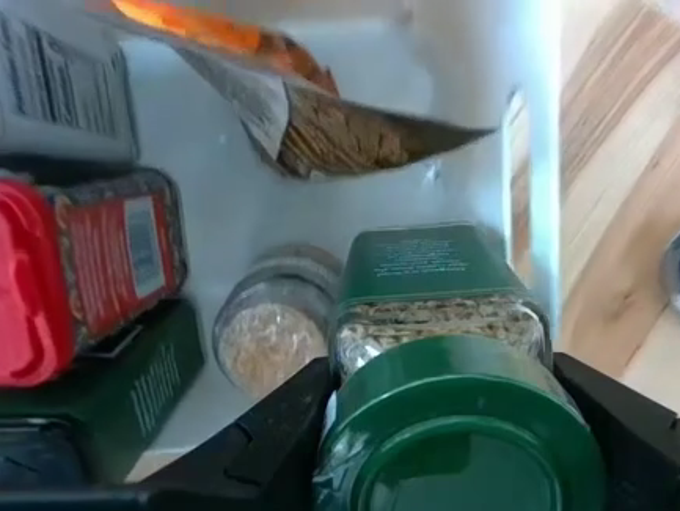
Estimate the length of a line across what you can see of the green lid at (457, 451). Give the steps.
Real span ≈ 3.9 cm
Edge pixels: (321, 451), (597, 451)
Apparent span = 597 - 321 = 276 px
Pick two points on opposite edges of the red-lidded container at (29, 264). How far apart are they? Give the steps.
Real span ≈ 4.6 cm
Edge pixels: (35, 184), (35, 384)
Apparent span = 384 - 184 = 200 px
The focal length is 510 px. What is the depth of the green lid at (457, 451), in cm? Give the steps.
Distance from the camera = focal length * real span / apparent span = 510 * 3.9 / 276 = 7.2 cm
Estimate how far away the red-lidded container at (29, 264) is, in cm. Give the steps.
Distance from the camera = focal length * real span / apparent span = 510 * 4.6 / 200 = 11.7 cm
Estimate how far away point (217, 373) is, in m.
0.209
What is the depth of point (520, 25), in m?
0.181
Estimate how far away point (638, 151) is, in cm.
19.3
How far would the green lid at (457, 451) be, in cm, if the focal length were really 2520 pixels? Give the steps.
Distance from the camera = focal length * real span / apparent span = 2520 * 3.9 / 276 = 35.6 cm
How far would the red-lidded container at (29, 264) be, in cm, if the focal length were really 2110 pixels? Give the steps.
Distance from the camera = focal length * real span / apparent span = 2110 * 4.6 / 200 = 48.5 cm
